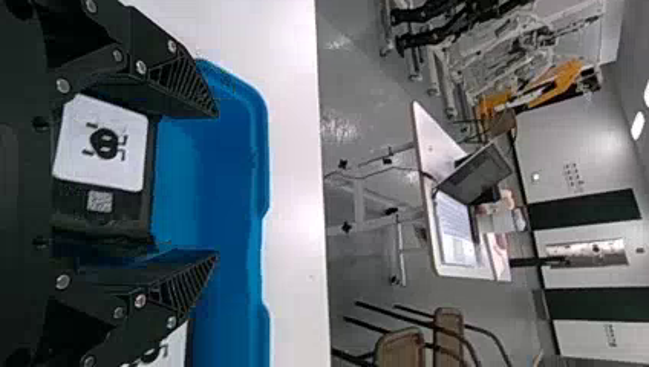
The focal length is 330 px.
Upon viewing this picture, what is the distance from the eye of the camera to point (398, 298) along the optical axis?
224.3 centimetres

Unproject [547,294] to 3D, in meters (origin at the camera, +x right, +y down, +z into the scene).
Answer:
(5.299, 2.746, 8.031)

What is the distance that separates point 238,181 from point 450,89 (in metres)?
4.478

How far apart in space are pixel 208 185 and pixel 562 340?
388.70 inches

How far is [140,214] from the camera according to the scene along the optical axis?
0.251m

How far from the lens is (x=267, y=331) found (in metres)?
0.270

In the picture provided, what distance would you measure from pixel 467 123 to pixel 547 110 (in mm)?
5428

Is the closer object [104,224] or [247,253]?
[104,224]

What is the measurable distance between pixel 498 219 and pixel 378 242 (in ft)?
3.036

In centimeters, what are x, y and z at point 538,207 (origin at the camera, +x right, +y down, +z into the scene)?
(532.3, 64.7, 843.9)

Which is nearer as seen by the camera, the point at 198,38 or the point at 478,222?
the point at 198,38

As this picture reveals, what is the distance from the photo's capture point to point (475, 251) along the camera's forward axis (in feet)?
4.335

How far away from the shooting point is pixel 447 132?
163.87 inches

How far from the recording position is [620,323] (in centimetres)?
711.3

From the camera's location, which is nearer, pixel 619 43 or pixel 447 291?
pixel 447 291

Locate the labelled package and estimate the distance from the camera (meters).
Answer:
[103, 144], 0.244 meters

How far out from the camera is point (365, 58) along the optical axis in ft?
8.622

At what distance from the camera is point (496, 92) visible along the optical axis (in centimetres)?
586.9
